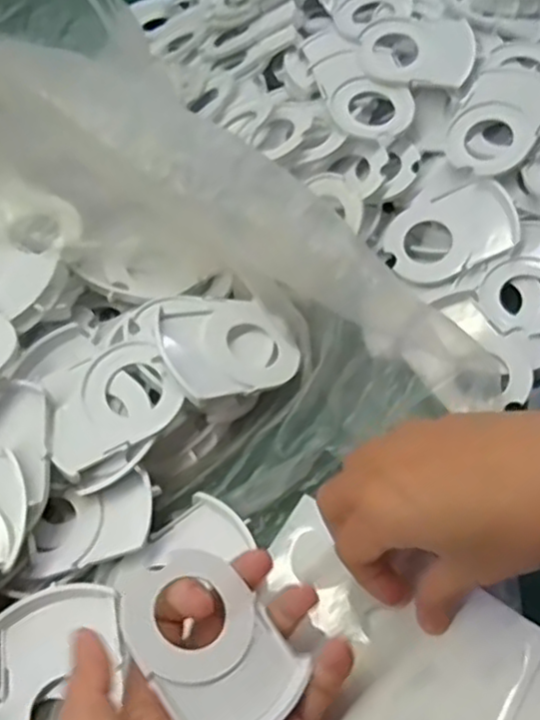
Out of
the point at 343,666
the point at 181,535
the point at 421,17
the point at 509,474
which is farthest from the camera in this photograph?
the point at 421,17

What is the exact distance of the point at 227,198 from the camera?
0.35m

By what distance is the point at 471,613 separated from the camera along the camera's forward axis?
11.79 inches

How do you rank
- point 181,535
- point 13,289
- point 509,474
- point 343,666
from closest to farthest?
point 509,474, point 343,666, point 181,535, point 13,289

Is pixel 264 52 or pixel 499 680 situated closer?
pixel 499 680

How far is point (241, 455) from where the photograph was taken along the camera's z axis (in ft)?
1.20

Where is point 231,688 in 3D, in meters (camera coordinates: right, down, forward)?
(-0.015, 0.129, 0.260)

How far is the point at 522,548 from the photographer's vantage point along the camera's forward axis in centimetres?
23.3

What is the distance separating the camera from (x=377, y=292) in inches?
13.73

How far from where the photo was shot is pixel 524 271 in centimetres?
39.1

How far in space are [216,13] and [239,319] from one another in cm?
27.7

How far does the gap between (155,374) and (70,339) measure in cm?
5.1

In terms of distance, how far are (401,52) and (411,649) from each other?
14.72 inches

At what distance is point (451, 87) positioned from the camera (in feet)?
1.41

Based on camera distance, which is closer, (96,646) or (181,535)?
(96,646)

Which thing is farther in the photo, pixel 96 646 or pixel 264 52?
pixel 264 52

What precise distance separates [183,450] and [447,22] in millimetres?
326

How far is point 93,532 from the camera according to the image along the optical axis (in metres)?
0.34

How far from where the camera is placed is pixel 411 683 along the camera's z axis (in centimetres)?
28.8

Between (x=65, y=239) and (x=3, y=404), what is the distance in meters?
0.10

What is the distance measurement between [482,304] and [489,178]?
0.268 ft

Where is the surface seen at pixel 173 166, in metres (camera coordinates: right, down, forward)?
(-0.046, -0.095, 0.358)

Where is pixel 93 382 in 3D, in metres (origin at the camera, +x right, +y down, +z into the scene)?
(-0.088, 0.013, 0.359)
